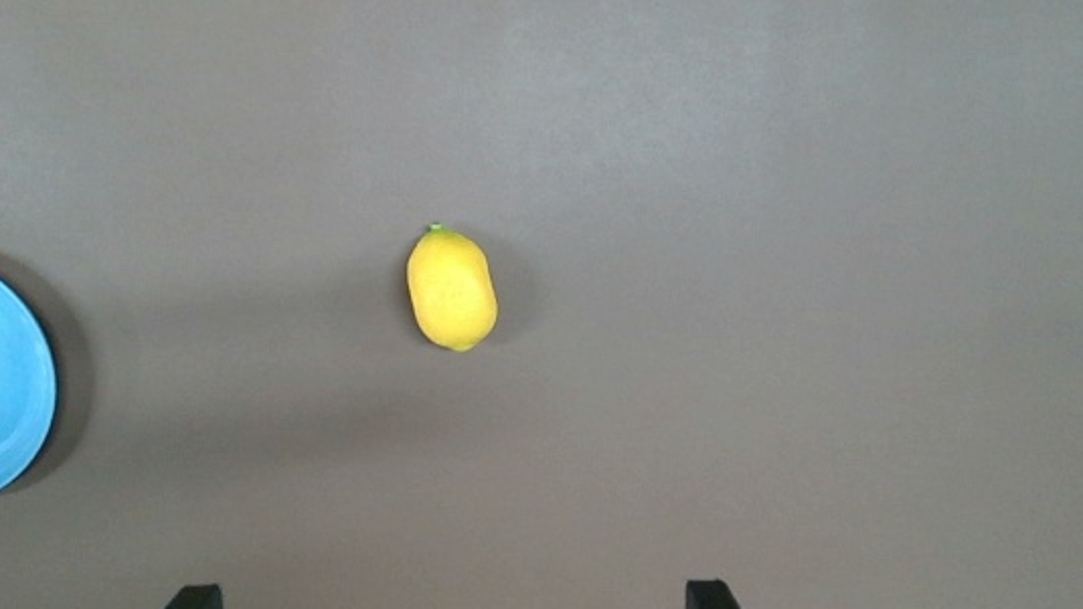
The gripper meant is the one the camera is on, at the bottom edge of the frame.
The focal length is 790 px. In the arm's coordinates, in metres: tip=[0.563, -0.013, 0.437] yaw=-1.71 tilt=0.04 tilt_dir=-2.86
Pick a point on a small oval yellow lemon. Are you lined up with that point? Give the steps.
Small oval yellow lemon: at (452, 294)
Going straight down, the gripper lands at: (480, 312)
Offset right in the image ≈ -0.019 m
Offset up in the image ≈ 0.014 m
Image right, in the arm's axes = (cos(yaw), sin(yaw)) = (cos(-1.71), sin(-1.71)) = (-0.139, -0.990)
Image up, in the arm's axes = (-sin(yaw), cos(yaw)) = (0.990, -0.139)
Move = offset right * image right + offset up * image up = -0.019 * (-0.139, -0.990) + 0.014 * (0.990, -0.139) = (0.017, 0.017) m
New position = tip + move = (0.563, -0.013) + (0.017, 0.017) = (0.580, 0.004) m
Length of the move = sqrt(0.017^2 + 0.017^2) = 0.024 m
Lined up (within 0.02 m)? 0.024 >= 0.02, so no
